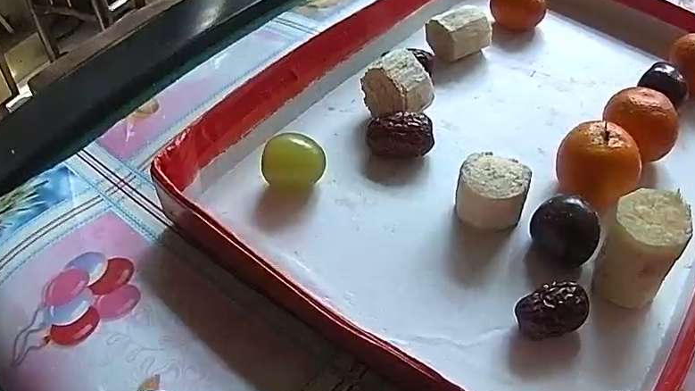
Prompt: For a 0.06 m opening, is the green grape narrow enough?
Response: Yep

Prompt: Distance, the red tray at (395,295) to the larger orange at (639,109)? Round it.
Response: Approximately 0.14 m.

